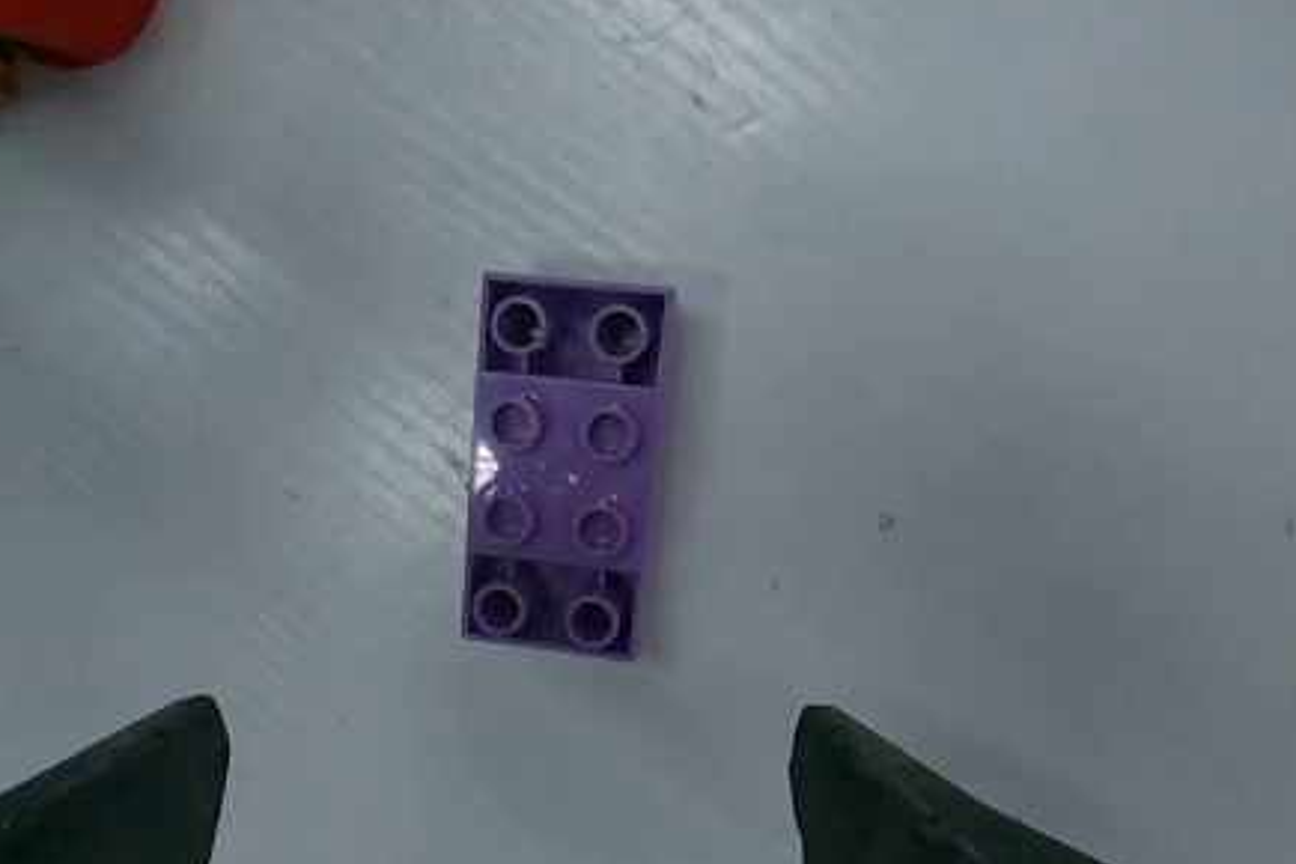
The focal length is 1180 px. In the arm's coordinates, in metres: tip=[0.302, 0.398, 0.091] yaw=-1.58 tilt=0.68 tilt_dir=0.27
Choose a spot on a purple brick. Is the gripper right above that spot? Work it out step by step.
Purple brick: at (567, 463)
Where the gripper would land: (586, 626)
Gap right in the picture ≈ -0.003 m
Gap up in the picture ≈ 0.028 m
Picture right, in the arm's axes = (cos(yaw), sin(yaw)) = (cos(-1.58), sin(-1.58)) = (-0.009, -1.000)
Picture up, in the arm's axes = (-sin(yaw), cos(yaw)) = (1.000, -0.009)
Move = gap right × picture right + gap up × picture up = -0.003 × (-0.009, -1.000) + 0.028 × (1.000, -0.009) = (0.028, 0.003) m
Target = tip + move = (0.302, 0.398) + (0.028, 0.003) = (0.330, 0.401) m
Distance to move = √(0.028² + 0.003²) = 0.028 m
Lined up (within 0.02 m)? 0.028 ≥ 0.02, so no
